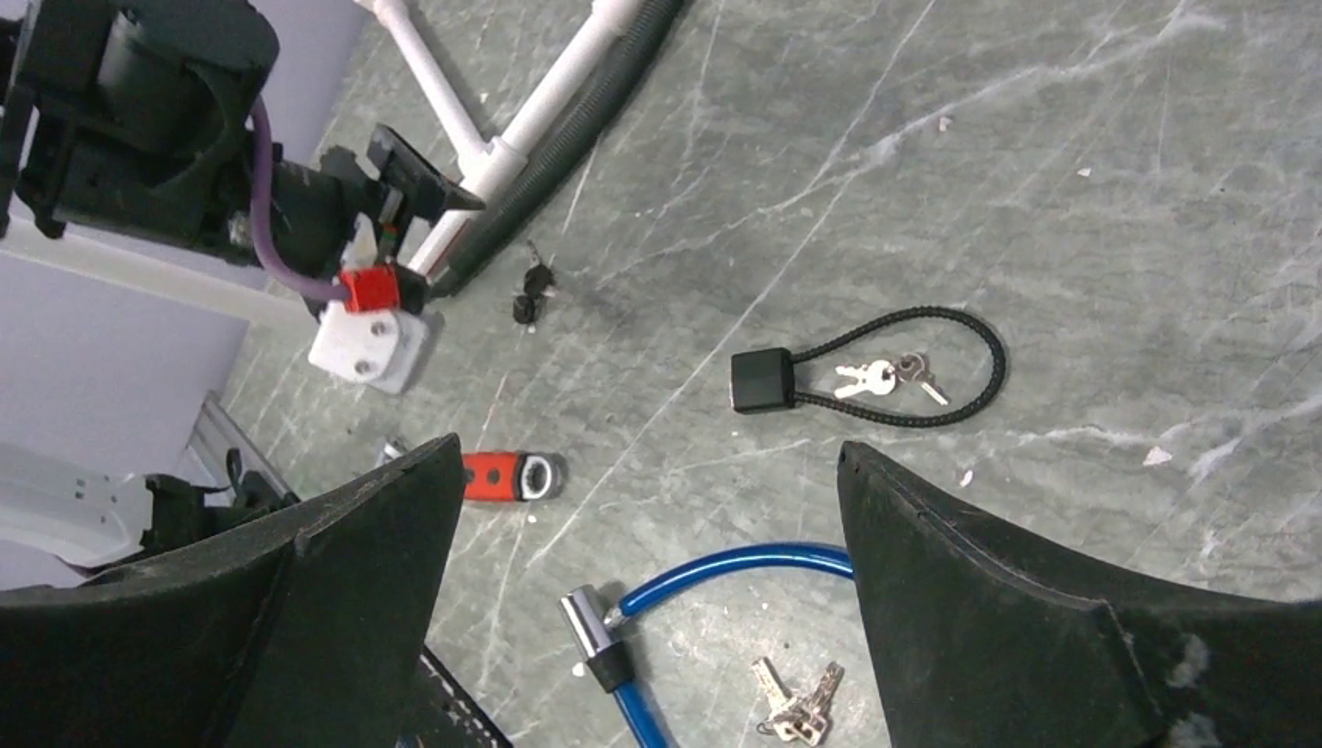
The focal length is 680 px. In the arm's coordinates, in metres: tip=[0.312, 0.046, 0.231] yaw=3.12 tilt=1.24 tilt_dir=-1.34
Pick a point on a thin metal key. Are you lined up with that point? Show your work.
Thin metal key: at (911, 366)
Going straight down, the gripper lands at: (934, 519)
Error right in the picture ≈ -0.003 m
Error up in the picture ≈ 0.076 m
Picture right, in the arm's axes = (cos(yaw), sin(yaw)) = (cos(3.12), sin(3.12)) = (-1.000, 0.022)
Picture up, in the arm's axes = (-sin(yaw), cos(yaw)) = (-0.022, -1.000)
Move = error right × picture right + error up × picture up = -0.003 × (-1.000, 0.022) + 0.076 × (-0.022, -1.000) = (0.001, -0.076) m
New position = tip + move = (0.312, 0.046) + (0.001, -0.076) = (0.313, -0.030) m
Distance to move = √(0.001² + (-0.076)²) = 0.076 m
Lined up (within 0.02 m)? 0.076 ≥ 0.02, so no
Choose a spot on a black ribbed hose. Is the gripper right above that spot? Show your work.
Black ribbed hose: at (562, 151)
Going straight down, the gripper lands at: (934, 519)
Error right in the picture ≈ -0.241 m
Error up in the picture ≈ 0.285 m
Picture right, in the arm's axes = (cos(yaw), sin(yaw)) = (cos(3.12), sin(3.12)) = (-1.000, 0.022)
Picture up, in the arm's axes = (-sin(yaw), cos(yaw)) = (-0.022, -1.000)
Move = error right × picture right + error up × picture up = -0.241 × (-1.000, 0.022) + 0.285 × (-0.022, -1.000) = (0.235, -0.290) m
New position = tip + move = (0.312, 0.046) + (0.235, -0.290) = (0.547, -0.244) m
Distance to move = √(0.235² + (-0.290)²) = 0.373 m
Lined up (within 0.02 m)? 0.373 ≥ 0.02, so no
